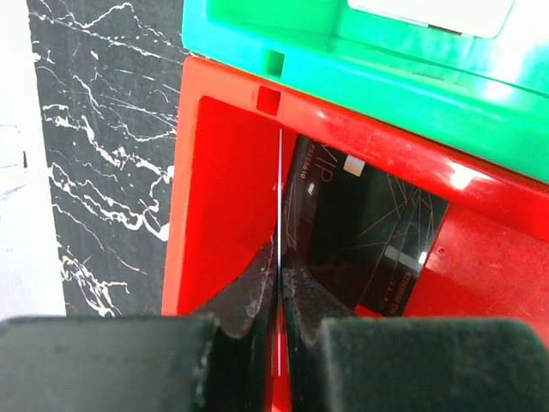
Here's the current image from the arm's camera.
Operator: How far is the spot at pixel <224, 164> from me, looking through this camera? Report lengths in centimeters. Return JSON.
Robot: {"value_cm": 13.9}
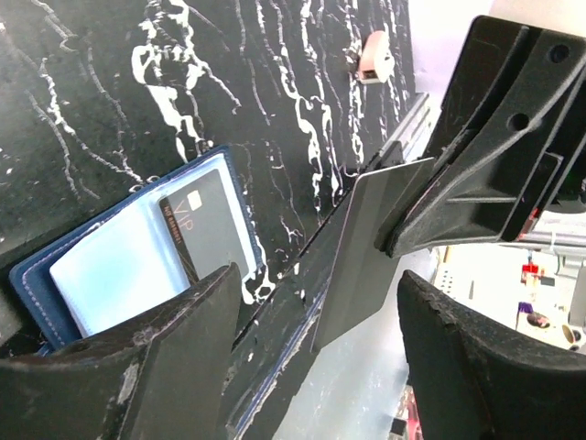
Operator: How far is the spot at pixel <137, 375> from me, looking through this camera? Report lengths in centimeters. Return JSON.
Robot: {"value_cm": 6.8}
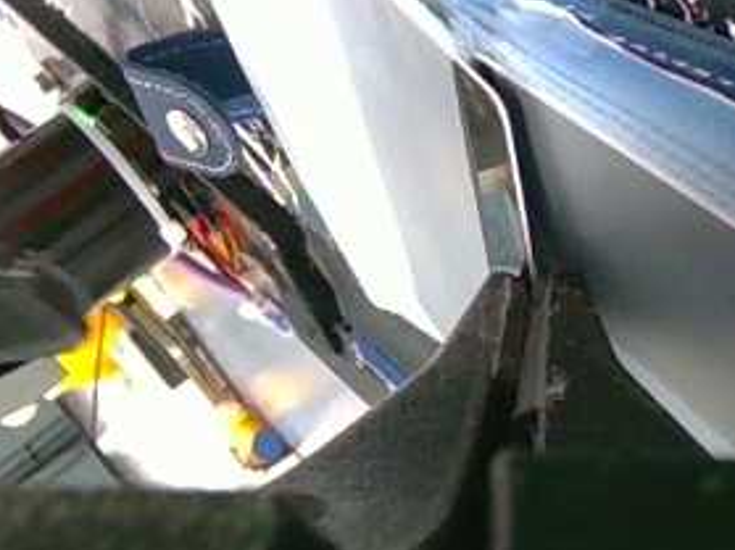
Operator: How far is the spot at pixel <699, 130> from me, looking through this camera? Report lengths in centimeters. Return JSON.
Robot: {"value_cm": 10.3}
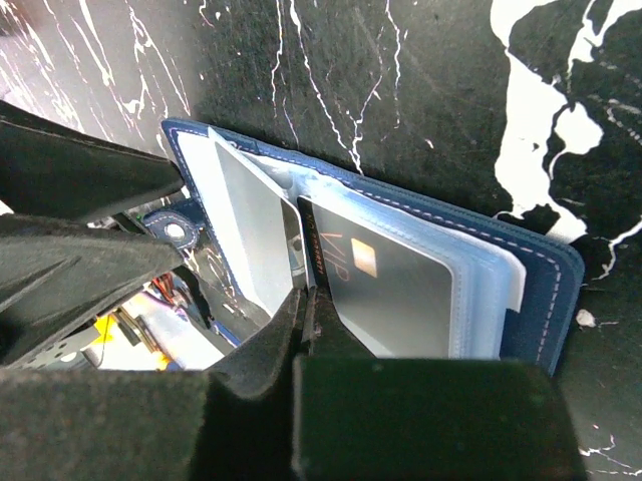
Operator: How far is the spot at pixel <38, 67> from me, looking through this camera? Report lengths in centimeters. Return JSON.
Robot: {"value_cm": 29.9}
